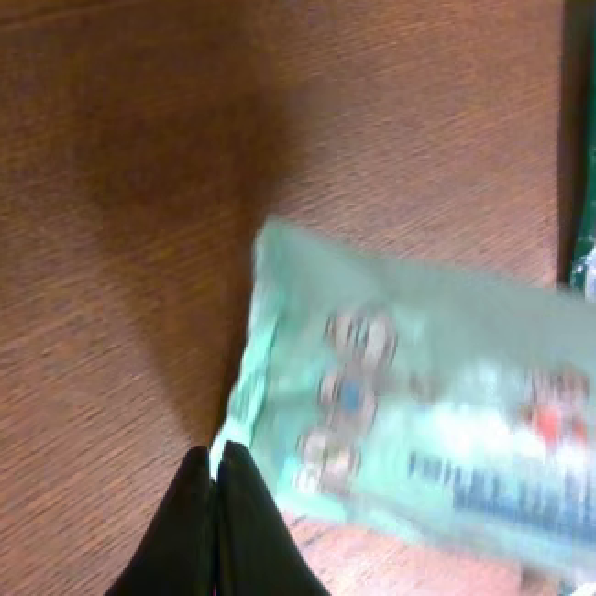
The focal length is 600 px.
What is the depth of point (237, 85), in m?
0.15
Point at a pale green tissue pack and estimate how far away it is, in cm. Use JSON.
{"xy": [470, 411], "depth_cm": 12.2}
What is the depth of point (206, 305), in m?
0.15
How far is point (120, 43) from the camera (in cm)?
13.4
